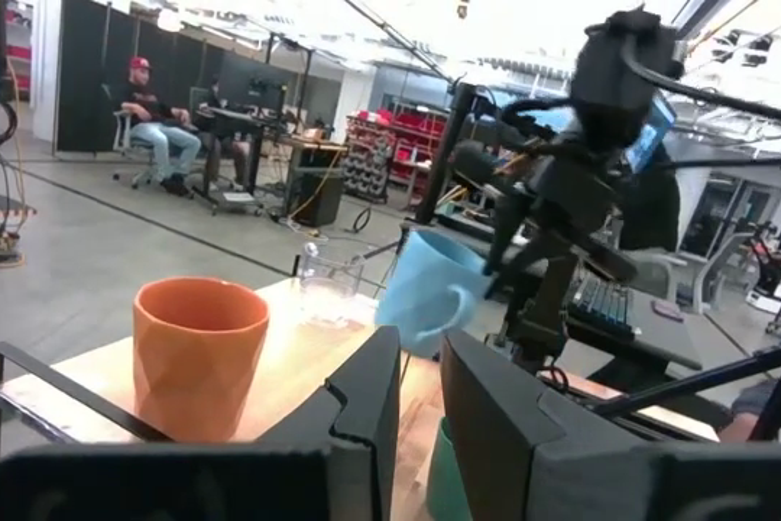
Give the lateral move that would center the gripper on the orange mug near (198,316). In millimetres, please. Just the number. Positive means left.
141
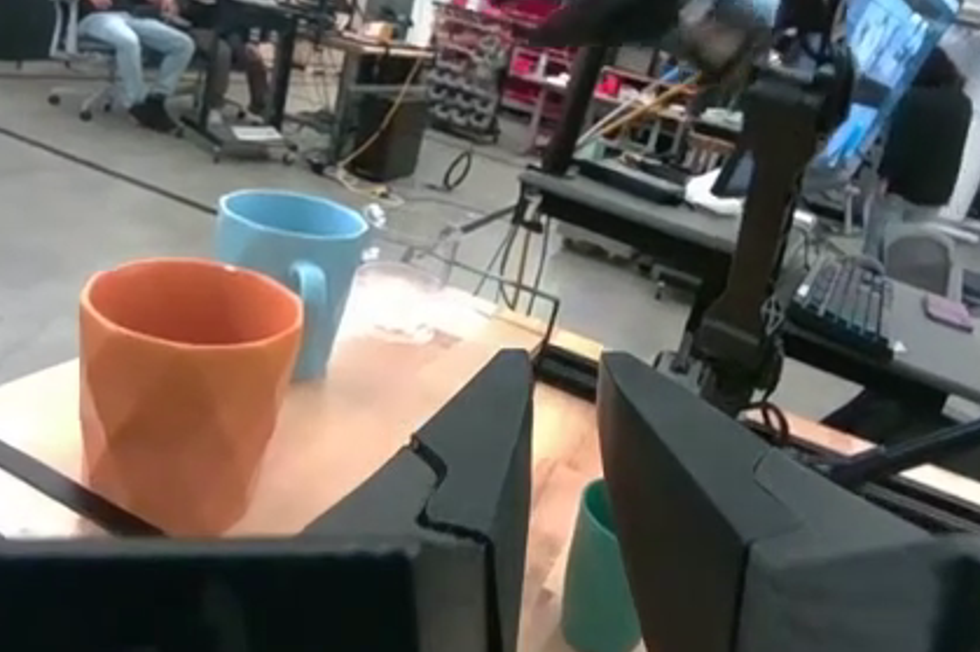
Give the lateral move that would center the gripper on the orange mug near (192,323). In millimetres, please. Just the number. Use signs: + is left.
147
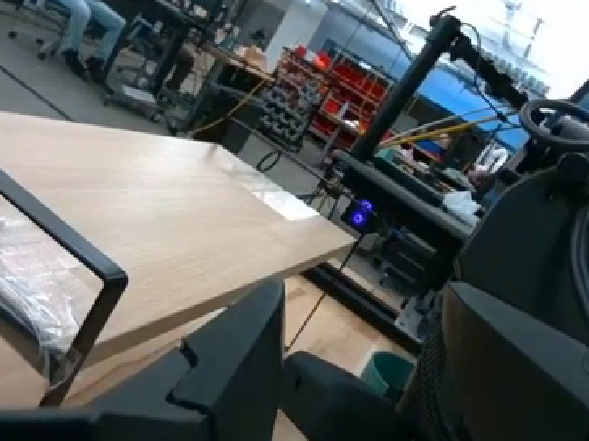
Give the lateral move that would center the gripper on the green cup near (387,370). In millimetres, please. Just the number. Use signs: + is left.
-46
